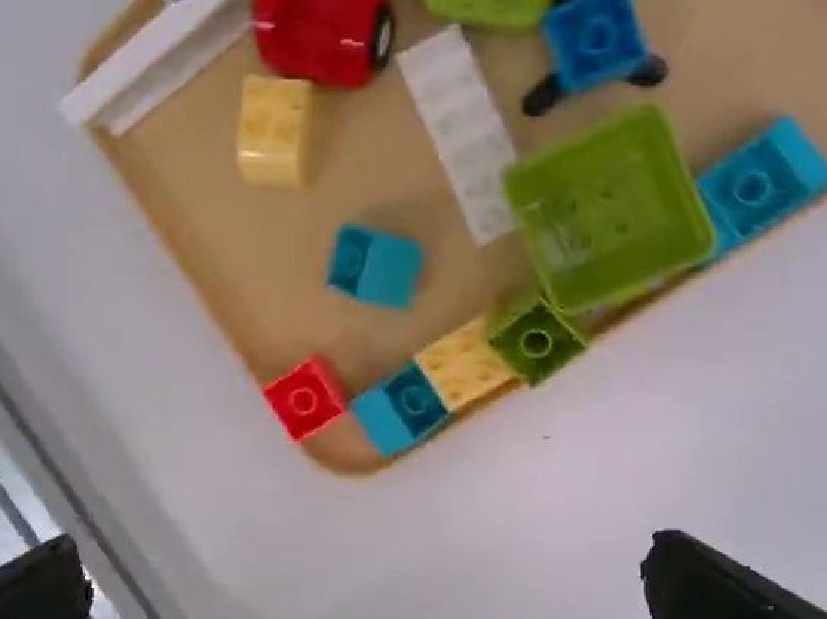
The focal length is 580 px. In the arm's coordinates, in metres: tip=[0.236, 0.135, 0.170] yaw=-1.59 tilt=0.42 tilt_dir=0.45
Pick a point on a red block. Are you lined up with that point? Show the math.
Red block: at (308, 398)
Where the gripper would land: (443, 398)
Error right in the picture ≈ -0.067 m
Error up in the picture ≈ -0.002 m
Picture right, in the arm's axes = (cos(yaw), sin(yaw)) = (cos(-1.59), sin(-1.59)) = (-0.019, -1.000)
Picture up, in the arm's axes = (-sin(yaw), cos(yaw)) = (1.000, -0.019)
Move = error right × picture right + error up × picture up = -0.067 × (-0.019, -1.000) + (-0.002) × (1.000, -0.019) = (-0.001, 0.067) m
Target = tip + move = (0.236, 0.135) + (-0.001, 0.067) = (0.235, 0.202) m
Distance to move = √((-0.001)² + 0.067²) = 0.067 m
Lined up (within 0.02 m)? 0.067 ≥ 0.02, so no
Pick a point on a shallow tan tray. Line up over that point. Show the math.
Shallow tan tray: at (251, 247)
Where the gripper would land: (443, 398)
Error right in the picture ≈ -0.101 m
Error up in the picture ≈ 0.074 m
Picture right, in the arm's axes = (cos(yaw), sin(yaw)) = (cos(-1.59), sin(-1.59)) = (-0.019, -1.000)
Picture up, in the arm's axes = (-sin(yaw), cos(yaw)) = (1.000, -0.019)
Move = error right × picture right + error up × picture up = -0.101 × (-0.019, -1.000) + 0.074 × (1.000, -0.019) = (0.076, 0.100) m
Target = tip + move = (0.236, 0.135) + (0.076, 0.100) = (0.312, 0.235) m
Distance to move = √(0.076² + 0.100²) = 0.126 m
Already lined up (within 0.02 m)? 0.126 ≥ 0.02, so no
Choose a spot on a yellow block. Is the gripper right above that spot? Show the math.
Yellow block: at (278, 104)
Where the gripper would land: (443, 398)
Error right in the picture ≈ -0.078 m
Error up in the picture ≈ 0.138 m
Picture right, in the arm's axes = (cos(yaw), sin(yaw)) = (cos(-1.59), sin(-1.59)) = (-0.019, -1.000)
Picture up, in the arm's axes = (-sin(yaw), cos(yaw)) = (1.000, -0.019)
Move = error right × picture right + error up × picture up = -0.078 × (-0.019, -1.000) + 0.138 × (1.000, -0.019) = (0.139, 0.075) m
Target = tip + move = (0.236, 0.135) + (0.139, 0.075) = (0.375, 0.210) m
Distance to move = √(0.139² + 0.075²) = 0.158 m
Lined up (within 0.02 m)? 0.158 ≥ 0.02, so no
